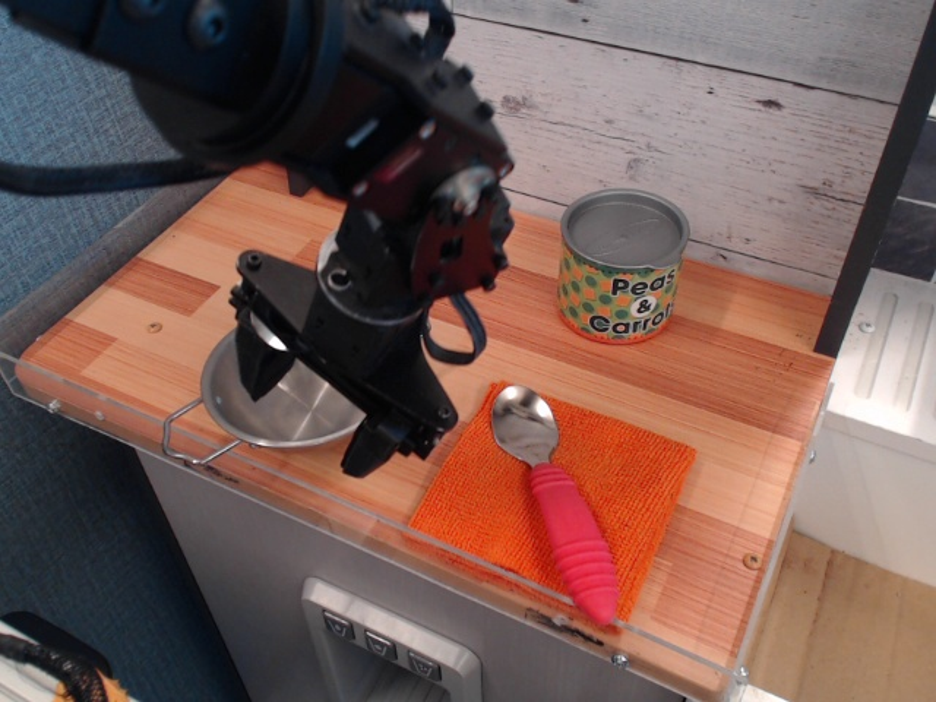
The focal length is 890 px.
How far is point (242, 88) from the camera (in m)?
0.16
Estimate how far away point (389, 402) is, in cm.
32.9
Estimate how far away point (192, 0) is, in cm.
15.0
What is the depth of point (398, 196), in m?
0.23
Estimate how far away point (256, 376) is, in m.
0.37
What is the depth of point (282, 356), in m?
0.39
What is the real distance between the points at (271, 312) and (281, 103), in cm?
17.8
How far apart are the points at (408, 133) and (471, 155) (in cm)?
2.4
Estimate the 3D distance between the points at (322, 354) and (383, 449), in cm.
4.5
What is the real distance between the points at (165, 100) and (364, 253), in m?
0.11
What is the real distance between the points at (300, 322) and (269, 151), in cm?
15.9
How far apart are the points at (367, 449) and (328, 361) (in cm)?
4.4
